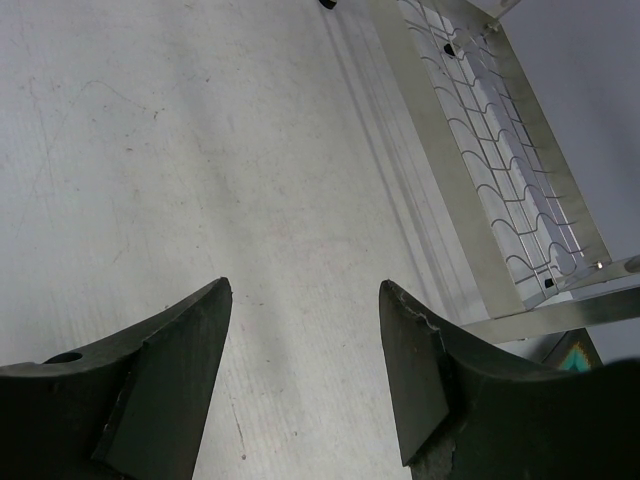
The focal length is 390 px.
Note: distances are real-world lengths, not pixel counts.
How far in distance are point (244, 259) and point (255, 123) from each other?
0.112m

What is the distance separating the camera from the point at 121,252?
0.675 ft

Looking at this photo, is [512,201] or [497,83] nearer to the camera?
[512,201]

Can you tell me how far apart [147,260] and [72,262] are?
3.5 centimetres

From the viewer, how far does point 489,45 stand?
56.3cm

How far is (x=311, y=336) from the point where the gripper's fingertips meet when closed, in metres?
0.120

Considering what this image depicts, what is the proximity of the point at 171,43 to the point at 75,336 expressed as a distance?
0.685ft

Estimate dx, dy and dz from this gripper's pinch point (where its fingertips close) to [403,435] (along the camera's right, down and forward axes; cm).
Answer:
(2.9, 3.6, -4.1)

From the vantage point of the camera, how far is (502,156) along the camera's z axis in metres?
0.451

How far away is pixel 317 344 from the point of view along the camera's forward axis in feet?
0.859

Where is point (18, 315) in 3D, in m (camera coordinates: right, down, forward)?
(-0.132, 0.030, 0.170)

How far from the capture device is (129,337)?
0.293ft

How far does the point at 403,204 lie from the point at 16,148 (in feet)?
0.980

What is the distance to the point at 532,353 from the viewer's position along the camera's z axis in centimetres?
43.2

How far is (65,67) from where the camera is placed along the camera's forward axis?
222 millimetres

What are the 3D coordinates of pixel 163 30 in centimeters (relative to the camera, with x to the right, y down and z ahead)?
(-11.1, -15.3, 27.4)

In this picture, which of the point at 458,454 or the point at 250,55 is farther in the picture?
the point at 250,55

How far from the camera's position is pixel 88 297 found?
7.43 inches

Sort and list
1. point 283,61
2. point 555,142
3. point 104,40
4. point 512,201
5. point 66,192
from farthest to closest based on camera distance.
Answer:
point 555,142
point 512,201
point 283,61
point 104,40
point 66,192

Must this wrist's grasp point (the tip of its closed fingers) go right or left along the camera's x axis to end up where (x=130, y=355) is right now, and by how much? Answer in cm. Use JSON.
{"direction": "left", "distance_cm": 3.1}

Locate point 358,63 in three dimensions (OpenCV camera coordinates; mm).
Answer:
(41, -198, 423)

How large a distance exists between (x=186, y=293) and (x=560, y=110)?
2.013 feet

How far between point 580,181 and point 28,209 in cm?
65.9

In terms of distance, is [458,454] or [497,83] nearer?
[458,454]

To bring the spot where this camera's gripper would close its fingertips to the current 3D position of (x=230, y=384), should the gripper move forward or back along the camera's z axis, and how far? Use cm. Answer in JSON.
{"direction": "forward", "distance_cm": 6.7}

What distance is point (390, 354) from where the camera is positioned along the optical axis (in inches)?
5.04

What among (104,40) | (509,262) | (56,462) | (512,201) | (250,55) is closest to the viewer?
(56,462)
